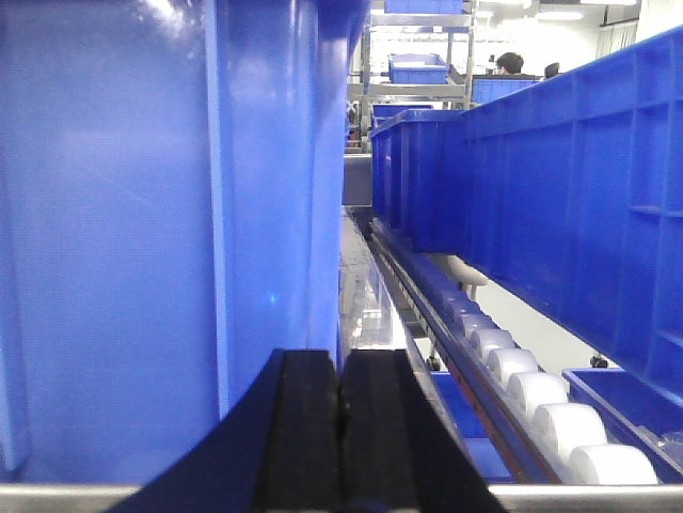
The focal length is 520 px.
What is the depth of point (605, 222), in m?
0.316
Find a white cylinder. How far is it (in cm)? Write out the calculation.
Position in the image: (570, 426)
Endpoints: (545, 437), (597, 412)
Apparent size = √((597 - 545)² + (437 - 412)²) = 58 px
Real size ≈ 2.9 cm
Distance from the camera = focal length · real size / apparent size = 520 · 2.9 / 58 = 26.0 cm
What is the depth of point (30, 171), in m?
0.175
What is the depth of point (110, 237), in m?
0.170
